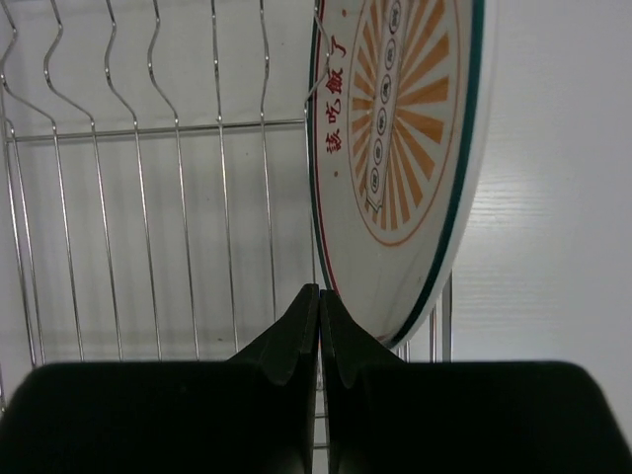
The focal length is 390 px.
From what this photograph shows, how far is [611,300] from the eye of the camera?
11.52 inches

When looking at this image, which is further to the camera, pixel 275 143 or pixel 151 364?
pixel 275 143

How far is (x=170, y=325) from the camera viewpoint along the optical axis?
31.0 cm

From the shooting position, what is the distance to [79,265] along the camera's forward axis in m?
0.31

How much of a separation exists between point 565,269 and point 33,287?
1.379ft

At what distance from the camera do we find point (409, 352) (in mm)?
300

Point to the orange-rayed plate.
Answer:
(405, 168)

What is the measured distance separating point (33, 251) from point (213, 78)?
0.20 m

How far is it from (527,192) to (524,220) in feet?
0.07

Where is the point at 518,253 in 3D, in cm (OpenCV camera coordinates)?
(14.8, 0.9, 29.2)

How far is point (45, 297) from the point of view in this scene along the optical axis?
0.31m

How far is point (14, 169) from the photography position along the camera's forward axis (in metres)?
0.30

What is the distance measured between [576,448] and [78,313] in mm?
361

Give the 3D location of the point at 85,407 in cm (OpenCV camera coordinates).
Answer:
(-1.9, 1.3, 3.1)

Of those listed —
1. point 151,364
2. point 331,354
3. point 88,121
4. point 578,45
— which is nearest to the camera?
point 151,364

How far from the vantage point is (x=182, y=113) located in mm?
294

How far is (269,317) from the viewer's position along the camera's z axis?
0.31m

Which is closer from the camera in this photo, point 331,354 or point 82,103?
point 331,354
